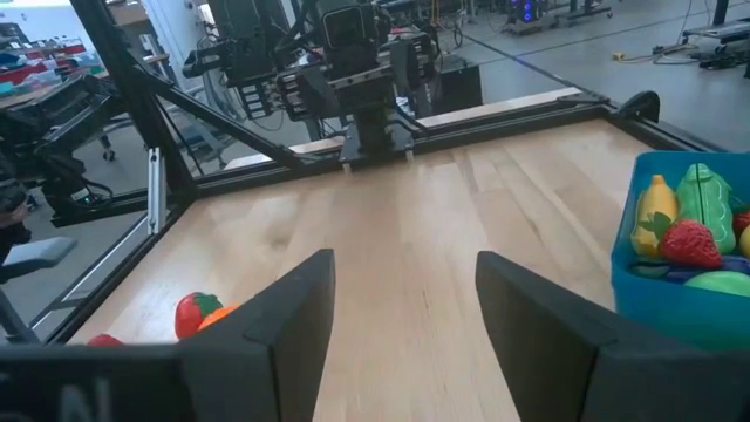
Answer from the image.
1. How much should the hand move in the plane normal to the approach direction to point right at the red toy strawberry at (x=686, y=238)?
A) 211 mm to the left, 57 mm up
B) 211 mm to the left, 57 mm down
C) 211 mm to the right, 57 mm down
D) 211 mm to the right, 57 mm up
C
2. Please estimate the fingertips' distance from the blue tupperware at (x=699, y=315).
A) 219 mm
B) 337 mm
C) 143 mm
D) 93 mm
A
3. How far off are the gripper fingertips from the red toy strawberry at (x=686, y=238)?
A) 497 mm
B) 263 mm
B
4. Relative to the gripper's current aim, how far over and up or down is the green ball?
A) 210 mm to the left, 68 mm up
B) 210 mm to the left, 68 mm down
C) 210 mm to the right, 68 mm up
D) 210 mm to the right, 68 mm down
D
